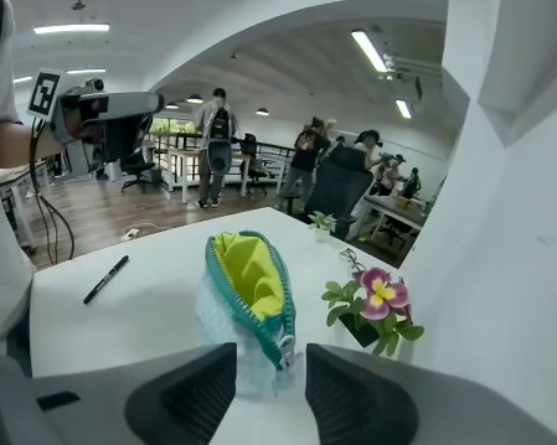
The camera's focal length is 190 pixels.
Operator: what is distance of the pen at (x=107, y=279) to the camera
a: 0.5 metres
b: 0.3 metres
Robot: b
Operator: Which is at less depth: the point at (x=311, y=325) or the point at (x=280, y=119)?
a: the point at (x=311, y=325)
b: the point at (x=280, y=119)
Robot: a
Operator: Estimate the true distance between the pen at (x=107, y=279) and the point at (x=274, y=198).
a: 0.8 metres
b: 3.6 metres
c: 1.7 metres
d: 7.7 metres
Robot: b
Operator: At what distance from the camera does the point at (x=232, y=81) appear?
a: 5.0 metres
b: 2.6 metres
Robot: a
